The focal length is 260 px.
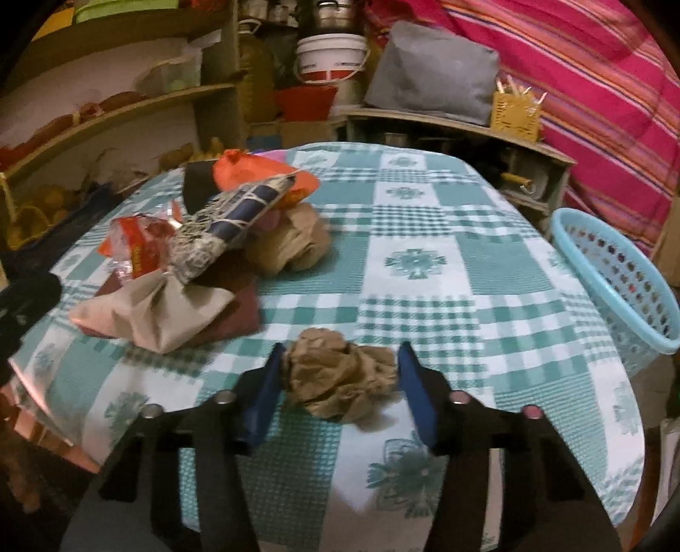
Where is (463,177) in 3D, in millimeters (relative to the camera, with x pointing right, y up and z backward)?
(197, 162, -364)

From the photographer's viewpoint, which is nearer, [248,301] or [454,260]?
[248,301]

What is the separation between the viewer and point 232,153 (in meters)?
0.24

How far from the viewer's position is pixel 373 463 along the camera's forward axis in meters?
0.09

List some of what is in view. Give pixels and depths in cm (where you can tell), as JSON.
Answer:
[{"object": "table", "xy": [425, 263], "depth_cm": 19.9}, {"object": "light blue basket", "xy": [616, 285]}]

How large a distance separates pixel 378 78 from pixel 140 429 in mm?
1115

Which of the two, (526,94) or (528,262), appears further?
(526,94)

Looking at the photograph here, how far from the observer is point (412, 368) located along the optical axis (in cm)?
9.6

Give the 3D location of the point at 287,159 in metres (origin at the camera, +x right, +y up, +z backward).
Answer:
(-0.100, 0.225, -0.448)

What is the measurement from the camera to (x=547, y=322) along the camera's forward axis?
14.2 cm

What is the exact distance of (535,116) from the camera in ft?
1.63

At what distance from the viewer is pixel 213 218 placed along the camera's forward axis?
6.02 inches

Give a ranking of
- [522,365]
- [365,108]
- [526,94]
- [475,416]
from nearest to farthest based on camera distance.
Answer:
[475,416] < [522,365] < [526,94] < [365,108]

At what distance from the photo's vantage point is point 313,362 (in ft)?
0.35

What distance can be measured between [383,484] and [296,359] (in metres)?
0.07

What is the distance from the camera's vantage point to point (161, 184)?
436mm

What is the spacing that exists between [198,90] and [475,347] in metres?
0.88

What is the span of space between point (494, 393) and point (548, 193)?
0.86 meters
